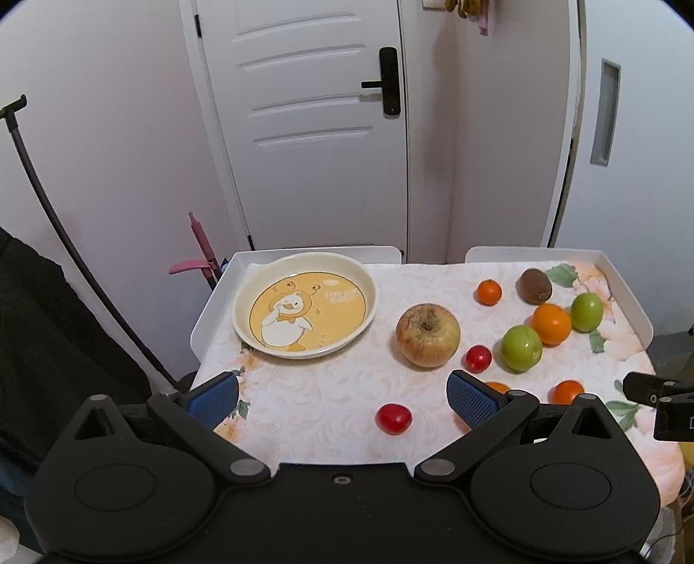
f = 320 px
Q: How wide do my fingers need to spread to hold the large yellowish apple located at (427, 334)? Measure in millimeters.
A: 72 mm
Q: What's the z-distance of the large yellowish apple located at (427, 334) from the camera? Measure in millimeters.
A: 332 mm
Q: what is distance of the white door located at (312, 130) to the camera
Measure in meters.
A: 1.141 m
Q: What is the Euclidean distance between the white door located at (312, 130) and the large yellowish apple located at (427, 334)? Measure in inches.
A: 43.0 in
